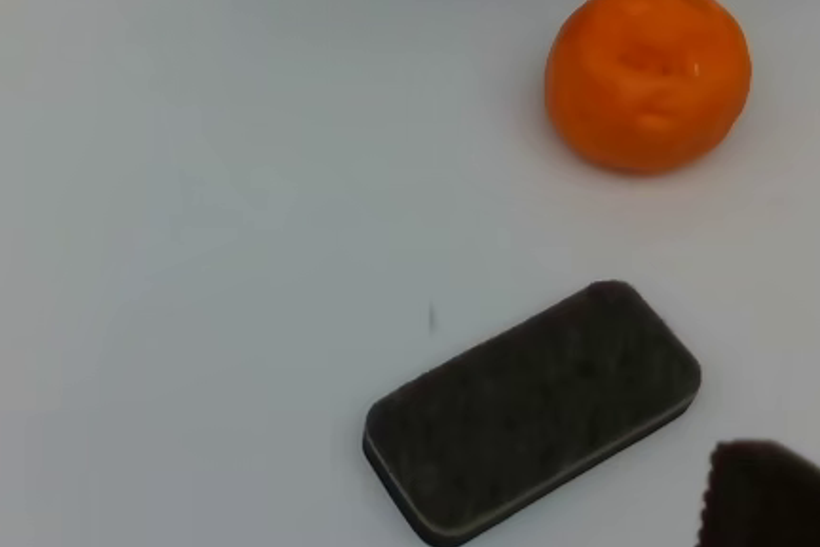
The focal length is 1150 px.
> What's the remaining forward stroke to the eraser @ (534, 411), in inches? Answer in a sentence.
Ignoring sideways offset, the eraser @ (534, 411) is ahead of the fingertips along the gripper's axis by 8.7 in.
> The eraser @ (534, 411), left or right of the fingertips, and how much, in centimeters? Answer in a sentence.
The left-right offset of the eraser @ (534, 411) with respect to the end effector is 8.2 cm right.
